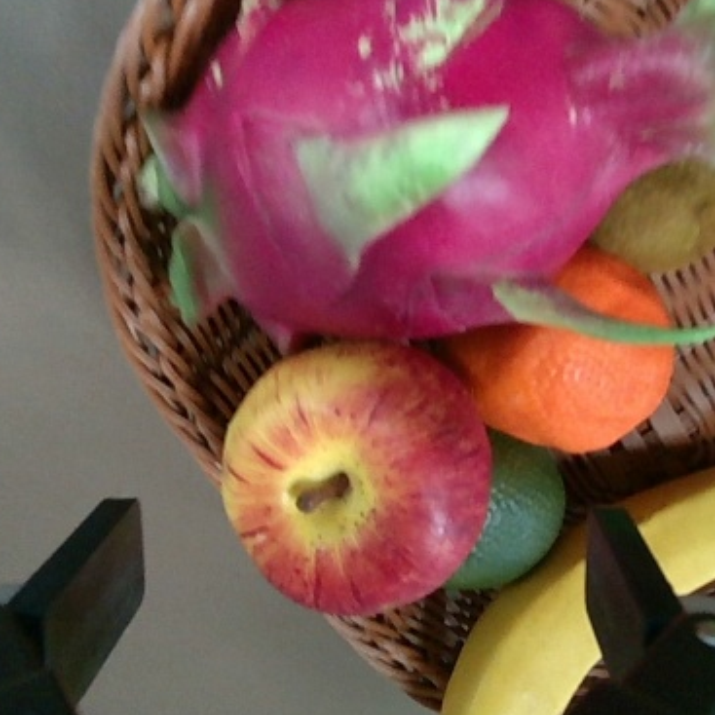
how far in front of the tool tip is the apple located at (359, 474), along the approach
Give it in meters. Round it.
0.02 m

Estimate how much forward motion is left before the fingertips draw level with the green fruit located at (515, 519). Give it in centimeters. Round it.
9 cm

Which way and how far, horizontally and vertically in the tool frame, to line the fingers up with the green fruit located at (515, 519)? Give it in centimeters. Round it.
right 4 cm, down 3 cm

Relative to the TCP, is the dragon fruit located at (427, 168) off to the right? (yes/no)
yes

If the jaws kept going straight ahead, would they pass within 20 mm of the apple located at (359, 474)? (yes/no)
yes

